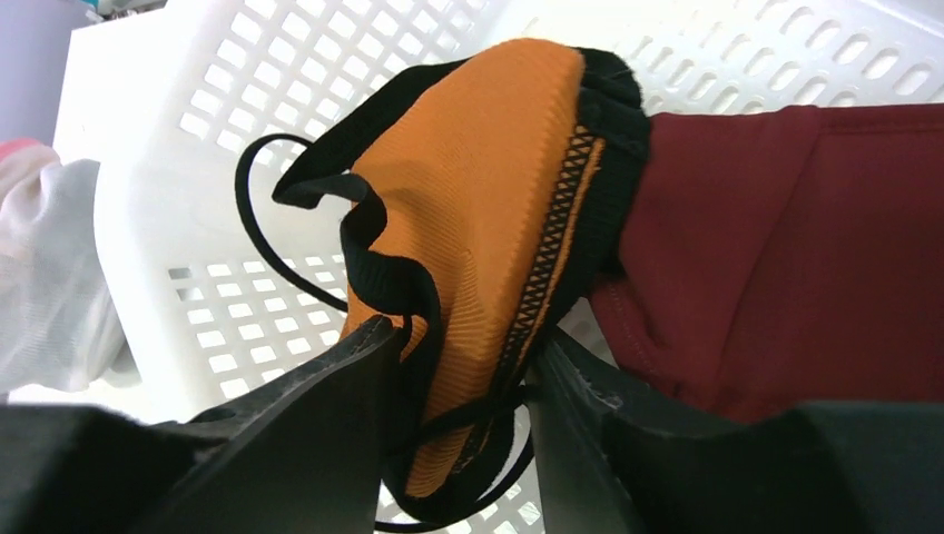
**Question:** Suppose the white basket at (264,66) gets flicked horizontally so it leaves the picture as soon as possible. Does it go left or right?
**Answer:** left

**Question:** If a spotlight crossed the photo starting at the left edge, would it light the white basket at (264,66) after or before lighting the centre?
**Answer:** before

